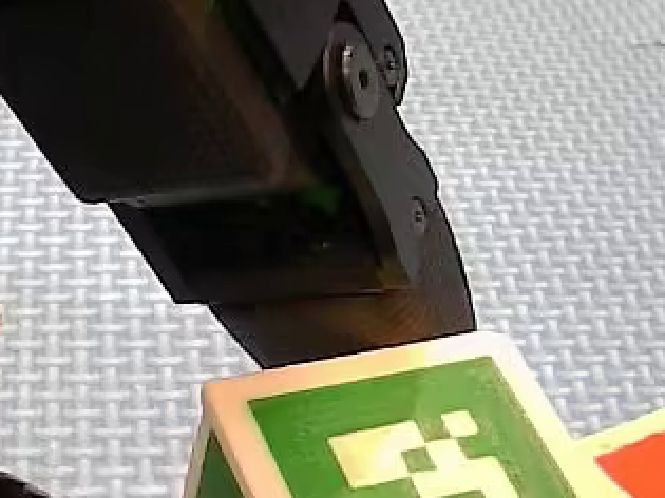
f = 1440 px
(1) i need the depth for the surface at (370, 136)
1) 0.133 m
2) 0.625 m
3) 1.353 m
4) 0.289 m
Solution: 1
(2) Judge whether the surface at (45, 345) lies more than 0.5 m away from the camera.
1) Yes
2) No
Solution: 2
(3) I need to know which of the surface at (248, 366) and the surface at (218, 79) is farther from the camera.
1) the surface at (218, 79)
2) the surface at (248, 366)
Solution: 2
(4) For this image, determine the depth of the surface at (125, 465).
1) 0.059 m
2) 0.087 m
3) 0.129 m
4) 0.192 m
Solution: 4
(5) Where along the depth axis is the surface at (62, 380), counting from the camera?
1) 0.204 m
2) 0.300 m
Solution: 1
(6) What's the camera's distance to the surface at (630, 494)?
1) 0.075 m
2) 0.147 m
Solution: 2
